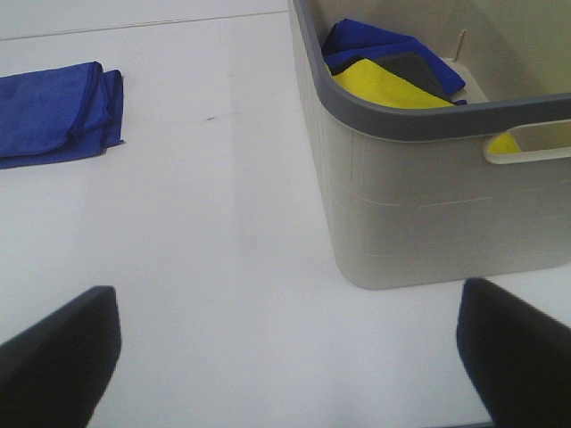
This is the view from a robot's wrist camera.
Q: How far ahead along the tool axis is the yellow cloth at (366, 79) from the TCP?
A. 374 mm
B. 220 mm
A: A
Q: Tell me how to nudge the arm so it's aiming right at the yellow cloth at (366, 79).
A. right by 91 mm; down by 22 mm
B. left by 91 mm; up by 22 mm
C. left by 91 mm; down by 22 mm
D. right by 91 mm; up by 22 mm
A: D
